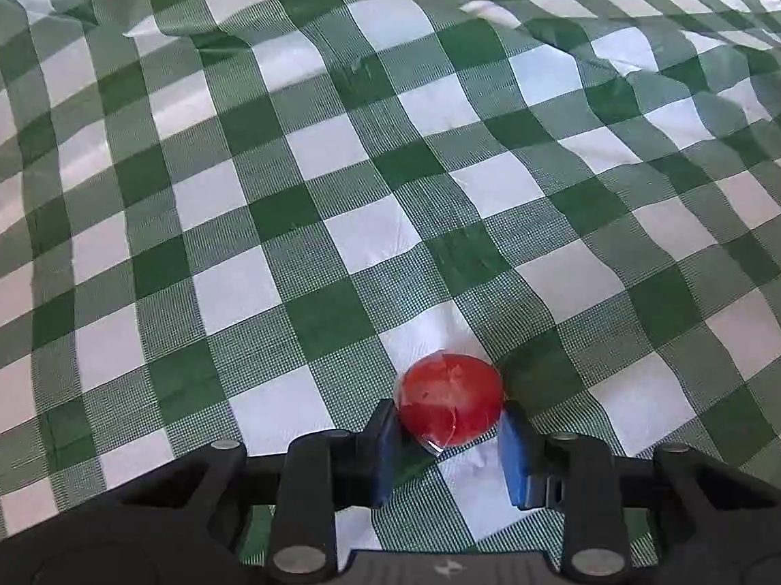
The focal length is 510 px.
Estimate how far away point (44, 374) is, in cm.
16.5
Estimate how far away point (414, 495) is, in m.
0.156
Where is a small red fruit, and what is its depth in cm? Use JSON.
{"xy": [451, 396], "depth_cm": 14.4}
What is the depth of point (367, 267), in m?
0.199
